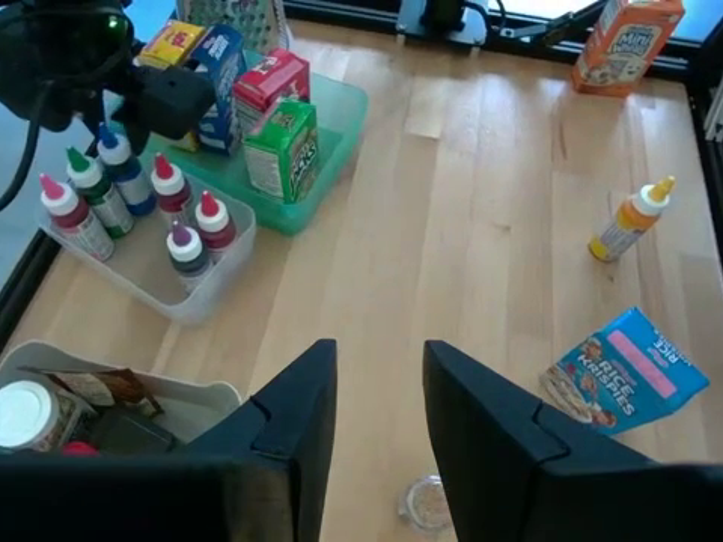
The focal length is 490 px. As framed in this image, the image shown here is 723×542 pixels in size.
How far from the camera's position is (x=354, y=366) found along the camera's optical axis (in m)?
0.47

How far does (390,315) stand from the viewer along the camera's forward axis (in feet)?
1.63

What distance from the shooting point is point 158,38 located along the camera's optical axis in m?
0.48

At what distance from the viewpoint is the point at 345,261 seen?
0.52 metres

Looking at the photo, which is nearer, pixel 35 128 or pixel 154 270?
pixel 35 128

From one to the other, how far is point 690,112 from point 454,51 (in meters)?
0.33

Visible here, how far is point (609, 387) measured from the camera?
0.39 meters

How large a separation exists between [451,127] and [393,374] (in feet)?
1.11

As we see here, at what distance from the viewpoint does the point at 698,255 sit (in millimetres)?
568

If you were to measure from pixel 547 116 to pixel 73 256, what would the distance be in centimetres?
60.4

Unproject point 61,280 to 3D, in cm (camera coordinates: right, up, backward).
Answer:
(-31.1, -1.0, -48.4)

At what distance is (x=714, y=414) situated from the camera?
47.6 centimetres

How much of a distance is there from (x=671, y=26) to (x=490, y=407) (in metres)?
0.70

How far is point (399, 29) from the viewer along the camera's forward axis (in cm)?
69.3

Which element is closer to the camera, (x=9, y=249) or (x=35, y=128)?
(x=35, y=128)

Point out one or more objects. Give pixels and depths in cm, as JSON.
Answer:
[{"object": "orange squeeze bottle", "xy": [630, 223], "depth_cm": 49.6}]

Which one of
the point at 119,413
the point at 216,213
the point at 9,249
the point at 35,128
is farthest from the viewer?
the point at 9,249

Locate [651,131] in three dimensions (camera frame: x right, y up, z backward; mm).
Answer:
(379, 183, -660)
